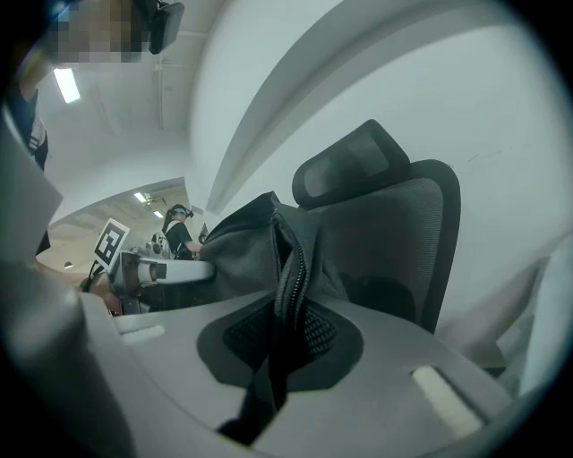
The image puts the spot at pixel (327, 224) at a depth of 48 centimeters.
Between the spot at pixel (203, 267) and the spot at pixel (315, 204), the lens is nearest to the spot at pixel (203, 267).
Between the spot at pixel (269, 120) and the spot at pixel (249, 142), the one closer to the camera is the spot at pixel (269, 120).
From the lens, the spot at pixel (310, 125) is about 47 centimeters away.
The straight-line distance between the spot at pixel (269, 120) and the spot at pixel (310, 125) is 27 centimeters.
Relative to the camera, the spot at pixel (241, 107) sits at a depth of 51 centimeters.
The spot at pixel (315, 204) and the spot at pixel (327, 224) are 8 centimeters apart.
